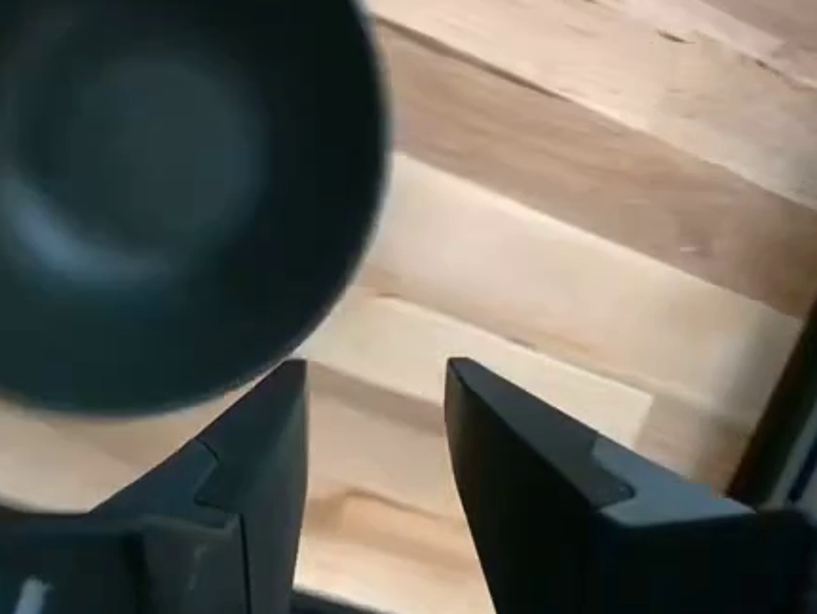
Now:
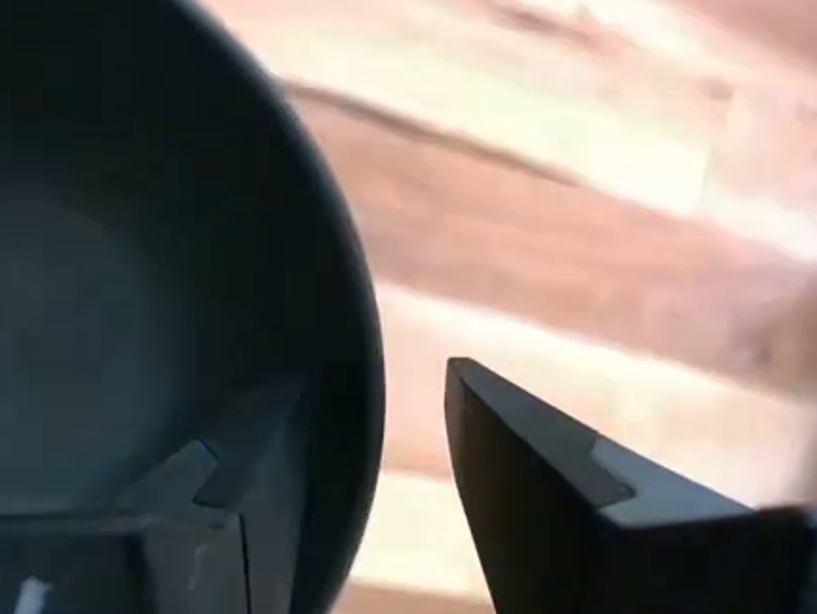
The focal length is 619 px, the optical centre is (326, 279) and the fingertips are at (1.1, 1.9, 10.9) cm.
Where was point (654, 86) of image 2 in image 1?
[623, 29]
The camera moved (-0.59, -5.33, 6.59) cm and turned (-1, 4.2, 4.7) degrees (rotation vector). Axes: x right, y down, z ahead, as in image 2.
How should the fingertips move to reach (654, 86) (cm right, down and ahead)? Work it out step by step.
In image 1: (623, 29)
Lens distortion: small
With the camera's turn undone = (623, 29) rotated by (1, -4.2, -4.7) degrees = (550, 3)
Shift in x = 550 - 654 = -104 px
Pixels from centre = 550 - 326 = 224 px
Depth = (focal length * move right - pixels from centre * move ahead) / shift = (619 * (-0.59) - 224 * 6.59) / (-104) = (-365.21 - 1476.16) / (-104) = -1841.37 / (-104) = 17.7 cm
Right of the camera = (x - centre x) * depth / focal length = (654 - 326) * 17.7 / 619 = 9.4 cm
Down from the camera = (y - centre y) * depth / focal length = (86 - 279) * 17.7 / 619 = -5.5 cm
Offset = (right, down, depth) - fingertips = (9.4, -5.5, 17.7) - (1.1, 1.9, 10.9) = (8.3, -7.4, 6.8) cm
Between the fingers? no
